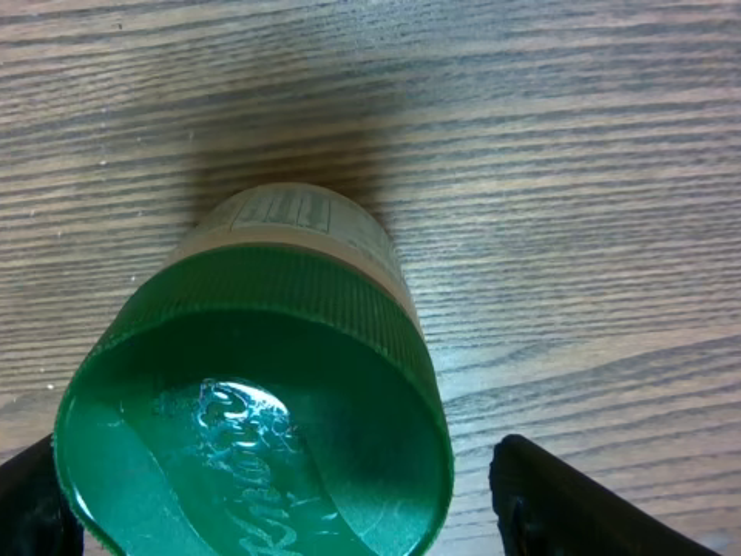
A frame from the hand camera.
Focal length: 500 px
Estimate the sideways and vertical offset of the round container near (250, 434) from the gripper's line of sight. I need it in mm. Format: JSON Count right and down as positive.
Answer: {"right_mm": -8, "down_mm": -18}
